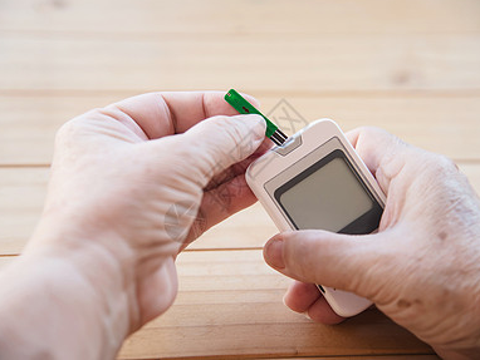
How far into the scene is point x=390, y=52, counting from the camera in centimetres?

42.5 cm

How far does the camera sit from the gray display screen near x=329, y=198 in centimetres?

32.9 cm

Estimate the camera's range to the test strip near x=251, y=109. I need it in centimetres.

33.5 cm

Would you say point x=287, y=123 sits under 80 cm away from the camera? True or false?

true

So how far is the test strip near x=251, y=109 from the gray display screen near x=329, y=198 in centimetres?

5.1 cm

From where this photo was taken, how far away is point x=57, y=65 in centimetres?

40.6 cm

